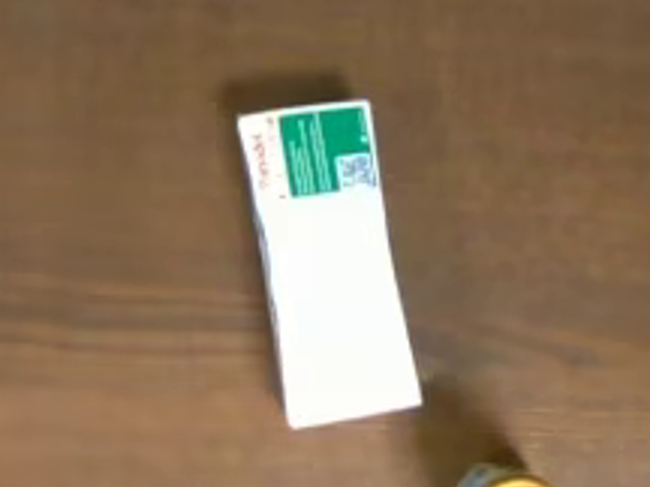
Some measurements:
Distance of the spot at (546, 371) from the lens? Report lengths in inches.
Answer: From the lens, the spot at (546, 371) is about 16.1 inches away.
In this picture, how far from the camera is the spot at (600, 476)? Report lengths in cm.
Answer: The spot at (600, 476) is at a depth of 40.3 centimetres.
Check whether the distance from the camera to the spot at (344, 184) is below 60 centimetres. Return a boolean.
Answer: True
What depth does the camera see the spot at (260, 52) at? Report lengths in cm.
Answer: Measured from the camera, the spot at (260, 52) is 42.2 centimetres away.
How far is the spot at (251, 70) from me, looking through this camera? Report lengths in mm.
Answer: The camera sees the spot at (251, 70) at a depth of 421 millimetres.
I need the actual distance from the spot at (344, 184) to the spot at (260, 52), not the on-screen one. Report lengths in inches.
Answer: The spot at (344, 184) and the spot at (260, 52) are 3.1 inches apart.
